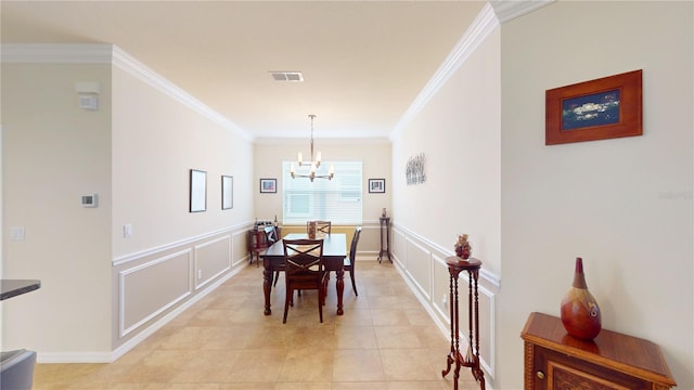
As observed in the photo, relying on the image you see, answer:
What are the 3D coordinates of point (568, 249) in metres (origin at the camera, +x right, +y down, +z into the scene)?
(1.25, 0.31, 1.57)

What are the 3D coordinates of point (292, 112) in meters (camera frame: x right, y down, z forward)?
(-0.82, -1.24, 4.17)

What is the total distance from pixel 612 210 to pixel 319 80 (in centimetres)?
263

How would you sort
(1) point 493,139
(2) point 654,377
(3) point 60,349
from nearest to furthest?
(2) point 654,377
(1) point 493,139
(3) point 60,349

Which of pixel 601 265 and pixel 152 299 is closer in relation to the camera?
pixel 601 265

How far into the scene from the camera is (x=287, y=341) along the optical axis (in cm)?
273

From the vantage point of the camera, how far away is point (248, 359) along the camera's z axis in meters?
2.45

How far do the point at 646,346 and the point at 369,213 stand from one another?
508cm

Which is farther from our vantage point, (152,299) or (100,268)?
(152,299)

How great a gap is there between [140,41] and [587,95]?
3147 millimetres

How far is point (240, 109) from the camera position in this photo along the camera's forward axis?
4105 millimetres

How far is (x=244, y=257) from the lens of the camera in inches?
219

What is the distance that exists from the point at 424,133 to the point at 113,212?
336 centimetres

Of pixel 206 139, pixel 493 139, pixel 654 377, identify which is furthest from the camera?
pixel 206 139

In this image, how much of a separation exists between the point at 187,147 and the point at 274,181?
2698 millimetres

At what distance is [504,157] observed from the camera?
176cm

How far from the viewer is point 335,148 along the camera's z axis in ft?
20.6

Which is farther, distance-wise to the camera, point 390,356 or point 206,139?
point 206,139

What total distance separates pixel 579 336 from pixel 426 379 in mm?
1242

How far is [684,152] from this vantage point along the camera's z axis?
1222mm

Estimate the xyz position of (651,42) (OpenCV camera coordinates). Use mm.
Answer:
(1421, -712, 1301)

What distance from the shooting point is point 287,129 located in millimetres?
5324

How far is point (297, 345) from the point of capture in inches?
105
